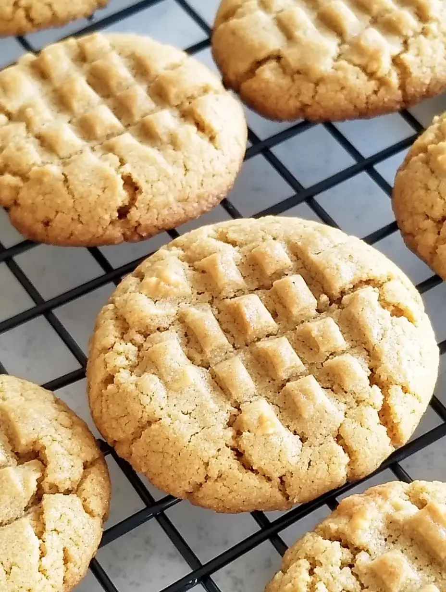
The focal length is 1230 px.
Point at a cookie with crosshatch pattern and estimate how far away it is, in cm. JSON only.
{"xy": [260, 363], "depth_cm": 24.2}
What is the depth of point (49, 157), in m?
0.266
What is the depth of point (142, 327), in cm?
24.6
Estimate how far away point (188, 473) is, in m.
0.234
